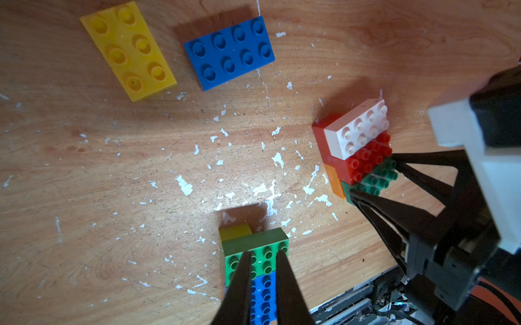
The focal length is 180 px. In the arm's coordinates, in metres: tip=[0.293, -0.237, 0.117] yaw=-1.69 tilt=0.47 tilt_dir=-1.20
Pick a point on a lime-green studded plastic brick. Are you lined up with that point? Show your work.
Lime-green studded plastic brick: pixel (264, 243)
Going straight down, the gripper lands at: (222, 187)
Offset right in the image ≈ 0.031 m
Offset up in the image ≈ -0.046 m
Image right, in the arm's axes = (cos(yaw), sin(yaw)) = (cos(-1.69), sin(-1.69)) = (-0.119, -0.993)
Image up, in the arm's axes = (-sin(yaw), cos(yaw)) = (0.993, -0.119)
Move = offset right × image right + offset up × image up = 0.031 × (-0.119, -0.993) + (-0.046) × (0.993, -0.119) = (-0.049, -0.025) m
New position = tip + move = (0.293, -0.237) + (-0.049, -0.025) = (0.244, -0.262) m
Length of the move = √((-0.049)² + (-0.025)²) = 0.055 m
Lined up (within 0.02 m)? 0.055 ≥ 0.02, so no
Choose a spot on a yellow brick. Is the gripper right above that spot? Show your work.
Yellow brick: pixel (116, 27)
Going straight down, the gripper lands at: (222, 187)
Offset right in the image ≈ -0.061 m
Offset up in the image ≈ 0.118 m
Image right, in the arm's axes = (cos(yaw), sin(yaw)) = (cos(-1.69), sin(-1.69)) = (-0.119, -0.993)
Image up, in the arm's axes = (-sin(yaw), cos(yaw)) = (0.993, -0.119)
Move = offset right × image right + offset up × image up = -0.061 × (-0.119, -0.993) + 0.118 × (0.993, -0.119) = (0.124, 0.047) m
New position = tip + move = (0.293, -0.237) + (0.124, 0.047) = (0.417, -0.190) m
Length of the move = √(0.124² + 0.047²) = 0.133 m
Lined up (within 0.02 m)? 0.133 ≥ 0.02, so no
